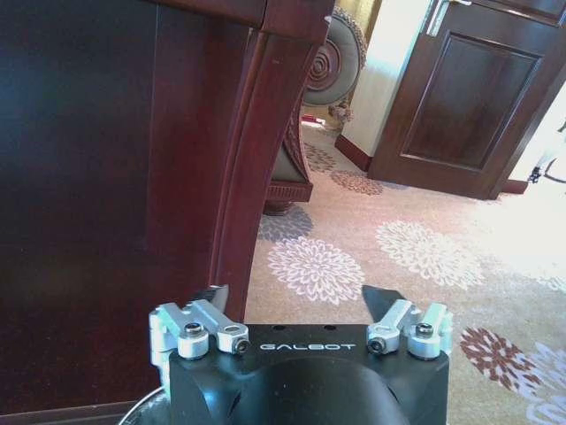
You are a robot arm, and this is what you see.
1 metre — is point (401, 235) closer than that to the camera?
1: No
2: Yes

1

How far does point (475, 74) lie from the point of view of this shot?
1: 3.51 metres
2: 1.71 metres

2

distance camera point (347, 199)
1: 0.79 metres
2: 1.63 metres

2

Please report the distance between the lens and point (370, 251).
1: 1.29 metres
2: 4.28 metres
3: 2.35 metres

1

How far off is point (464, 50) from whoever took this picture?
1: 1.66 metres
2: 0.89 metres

1

